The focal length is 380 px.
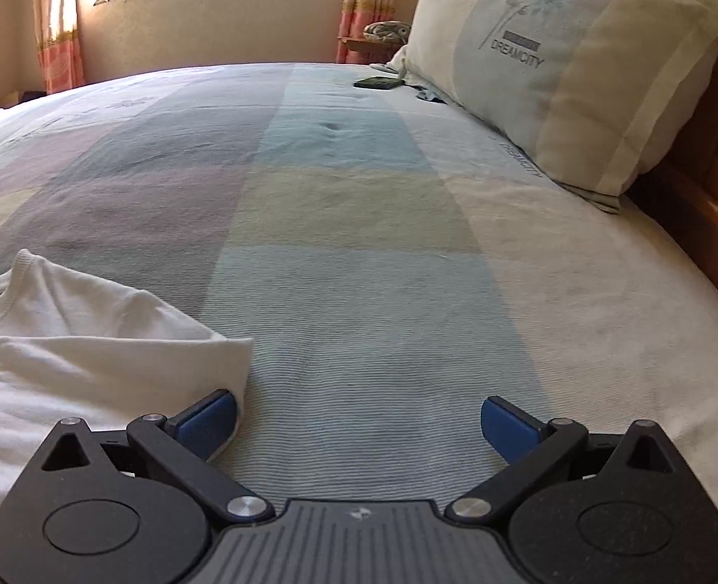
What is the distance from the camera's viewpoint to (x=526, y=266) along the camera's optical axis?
243mm

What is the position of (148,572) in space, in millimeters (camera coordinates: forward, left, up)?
(37, 30, -40)

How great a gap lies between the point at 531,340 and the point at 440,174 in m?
0.204

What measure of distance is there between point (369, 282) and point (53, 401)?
0.564 feet

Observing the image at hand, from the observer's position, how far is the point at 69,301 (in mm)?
168

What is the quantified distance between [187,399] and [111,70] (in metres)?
2.520

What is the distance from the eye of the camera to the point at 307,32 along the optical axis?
176.2cm

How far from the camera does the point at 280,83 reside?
70.5cm

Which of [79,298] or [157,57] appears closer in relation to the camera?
[79,298]

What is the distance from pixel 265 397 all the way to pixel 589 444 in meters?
0.120

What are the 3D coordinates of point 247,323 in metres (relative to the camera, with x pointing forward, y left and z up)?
(0.178, 0.054, -0.015)

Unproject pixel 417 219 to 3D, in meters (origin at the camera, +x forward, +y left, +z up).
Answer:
(0.271, -0.042, 0.053)

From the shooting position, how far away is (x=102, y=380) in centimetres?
13.2

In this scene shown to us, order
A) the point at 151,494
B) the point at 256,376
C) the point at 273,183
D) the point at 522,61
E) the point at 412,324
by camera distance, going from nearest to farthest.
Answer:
the point at 151,494 → the point at 256,376 → the point at 412,324 → the point at 273,183 → the point at 522,61

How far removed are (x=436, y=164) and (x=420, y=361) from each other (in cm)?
25.4

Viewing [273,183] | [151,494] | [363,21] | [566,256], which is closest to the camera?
[151,494]

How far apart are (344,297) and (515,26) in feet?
1.483

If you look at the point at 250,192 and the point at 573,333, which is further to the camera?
the point at 250,192

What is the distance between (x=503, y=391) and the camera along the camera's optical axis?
0.162m

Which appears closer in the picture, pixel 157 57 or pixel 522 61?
pixel 522 61

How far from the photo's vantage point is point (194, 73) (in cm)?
87.5

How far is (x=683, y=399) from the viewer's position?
15.9 cm

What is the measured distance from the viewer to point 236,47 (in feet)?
5.760
